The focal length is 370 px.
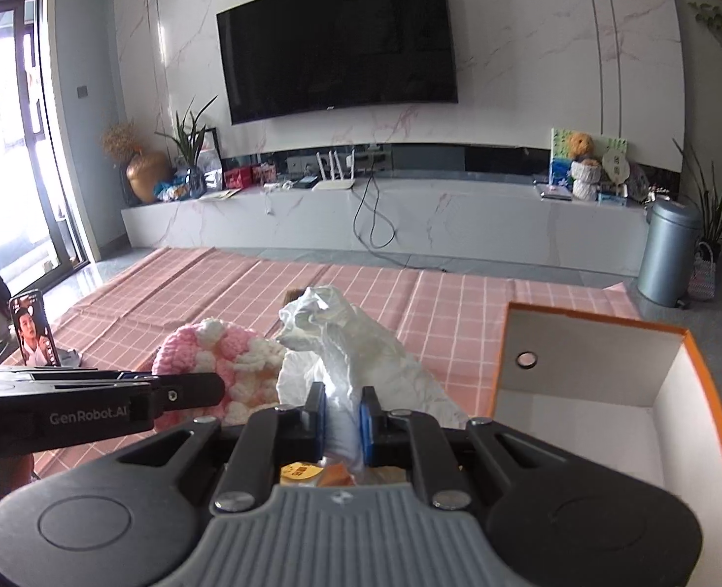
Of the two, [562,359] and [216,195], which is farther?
[216,195]

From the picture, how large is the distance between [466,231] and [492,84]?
27.91 inches

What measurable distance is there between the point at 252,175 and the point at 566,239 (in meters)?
1.702

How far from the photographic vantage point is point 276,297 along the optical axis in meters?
0.630

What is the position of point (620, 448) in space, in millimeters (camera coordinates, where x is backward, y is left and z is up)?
(-286, -270, -155)

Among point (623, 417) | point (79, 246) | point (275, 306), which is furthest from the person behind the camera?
point (79, 246)

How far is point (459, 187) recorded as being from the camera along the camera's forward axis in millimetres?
1562

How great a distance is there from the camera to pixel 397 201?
1589 mm

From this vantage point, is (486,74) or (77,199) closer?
(486,74)

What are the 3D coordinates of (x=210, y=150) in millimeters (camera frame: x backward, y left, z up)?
(-2008, 912, 886)

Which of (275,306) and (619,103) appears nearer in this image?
(275,306)

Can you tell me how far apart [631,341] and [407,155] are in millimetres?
1602

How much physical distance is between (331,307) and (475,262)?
1.525 m

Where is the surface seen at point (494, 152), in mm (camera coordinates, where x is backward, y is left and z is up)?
(-1579, -634, 667)

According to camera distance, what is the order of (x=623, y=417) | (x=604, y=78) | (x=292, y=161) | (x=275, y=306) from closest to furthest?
(x=623, y=417)
(x=275, y=306)
(x=604, y=78)
(x=292, y=161)

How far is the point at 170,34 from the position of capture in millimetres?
1722

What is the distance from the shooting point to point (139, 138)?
7.113ft

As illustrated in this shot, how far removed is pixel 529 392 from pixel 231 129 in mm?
2121

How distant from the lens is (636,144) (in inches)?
50.11

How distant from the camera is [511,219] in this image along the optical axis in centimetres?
145.4

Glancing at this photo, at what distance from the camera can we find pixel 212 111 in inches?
75.07

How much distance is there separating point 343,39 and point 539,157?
3.497 feet

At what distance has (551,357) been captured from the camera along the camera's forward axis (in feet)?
1.136
